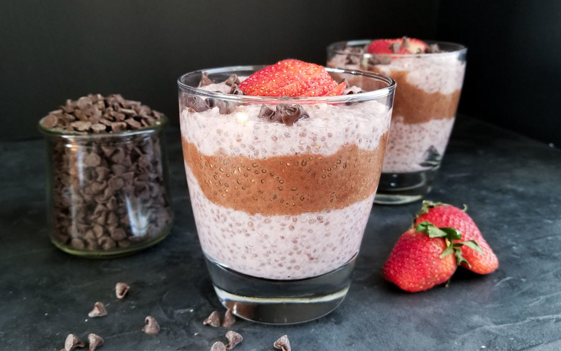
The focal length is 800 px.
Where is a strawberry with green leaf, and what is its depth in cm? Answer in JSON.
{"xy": [424, 256], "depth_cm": 33.8}
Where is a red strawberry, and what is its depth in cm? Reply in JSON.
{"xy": [291, 80], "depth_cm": 31.0}
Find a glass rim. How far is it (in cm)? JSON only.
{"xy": [288, 98], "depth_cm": 28.5}
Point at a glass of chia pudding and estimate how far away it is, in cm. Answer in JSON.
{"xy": [283, 181], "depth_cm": 29.2}
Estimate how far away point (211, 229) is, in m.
0.320
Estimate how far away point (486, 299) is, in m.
0.341
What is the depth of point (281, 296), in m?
0.317
